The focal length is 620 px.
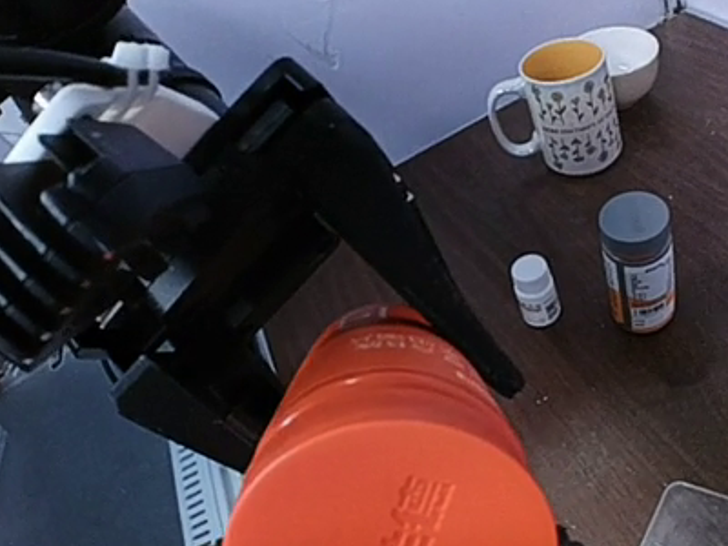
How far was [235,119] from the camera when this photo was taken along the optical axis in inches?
5.90

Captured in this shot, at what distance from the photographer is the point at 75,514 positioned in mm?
557

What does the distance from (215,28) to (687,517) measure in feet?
2.118

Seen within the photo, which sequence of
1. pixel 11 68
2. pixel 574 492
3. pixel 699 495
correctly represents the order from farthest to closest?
pixel 574 492 → pixel 699 495 → pixel 11 68

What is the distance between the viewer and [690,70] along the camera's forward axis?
0.653m

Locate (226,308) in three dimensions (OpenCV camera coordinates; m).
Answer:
(-0.042, 0.011, 0.184)

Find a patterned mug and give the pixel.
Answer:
[568, 106]

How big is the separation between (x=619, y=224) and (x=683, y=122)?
290 millimetres

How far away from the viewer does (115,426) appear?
0.623 m

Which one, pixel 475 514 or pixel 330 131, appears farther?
pixel 330 131

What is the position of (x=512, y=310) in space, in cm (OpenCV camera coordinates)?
(12.9, 3.3, 53.0)

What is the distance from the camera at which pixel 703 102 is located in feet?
1.989

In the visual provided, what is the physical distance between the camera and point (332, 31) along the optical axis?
68.6 cm

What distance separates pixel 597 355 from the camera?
1.519 ft

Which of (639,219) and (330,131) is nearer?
(330,131)

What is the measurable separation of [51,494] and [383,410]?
65.1 cm

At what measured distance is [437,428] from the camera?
0.265 feet

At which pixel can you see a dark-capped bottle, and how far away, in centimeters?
[637, 261], 39.7 centimeters

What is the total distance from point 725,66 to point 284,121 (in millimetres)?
700
